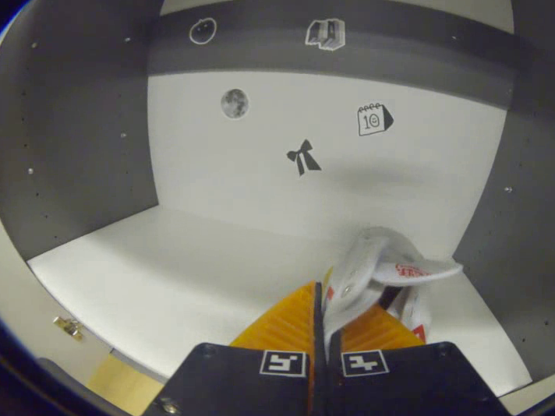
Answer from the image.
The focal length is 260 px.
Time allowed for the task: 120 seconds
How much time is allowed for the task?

The time allowed for the task is 120 seconds.

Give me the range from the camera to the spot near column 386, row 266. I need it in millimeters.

121

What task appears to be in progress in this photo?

The gripper appears to be handling a white item with red markings inside a compartment.

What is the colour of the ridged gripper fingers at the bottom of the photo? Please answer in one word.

Orange

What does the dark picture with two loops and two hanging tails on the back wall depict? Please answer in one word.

Bow

